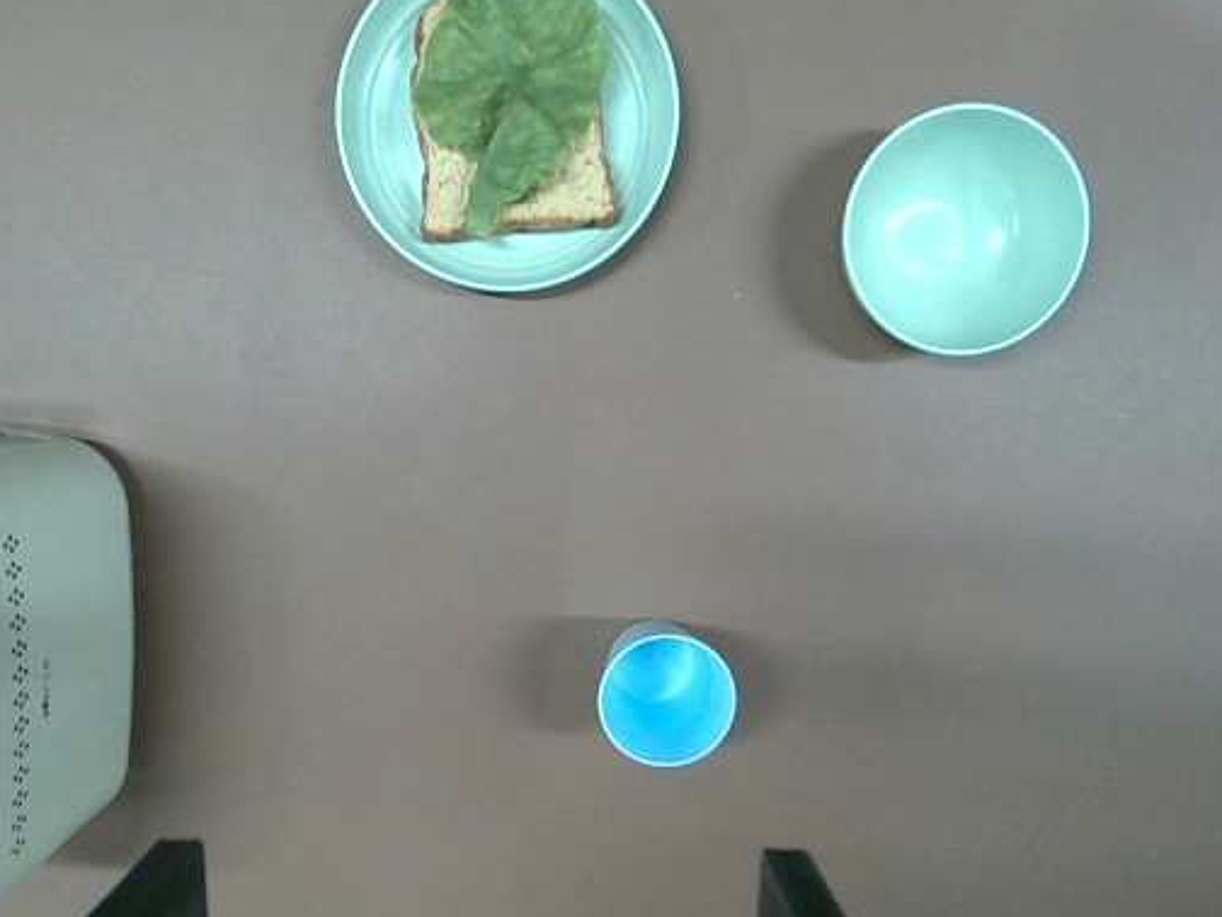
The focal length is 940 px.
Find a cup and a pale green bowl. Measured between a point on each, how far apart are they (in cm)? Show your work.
Cup: at (667, 690), depth ≈ 59.2 cm
Pale green bowl: at (968, 207), depth ≈ 54.9 cm
Gap in the image plane ≈ 33.7 cm
Depth gap = 59.2 - 54.9 = 4.3 cm
Straight-line distance = √(gap in the image plane² + depth gap²) = √(33.7² + 4.3²) = 34.0 cm
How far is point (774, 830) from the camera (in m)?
0.623
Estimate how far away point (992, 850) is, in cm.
62.1
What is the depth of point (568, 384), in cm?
58.4
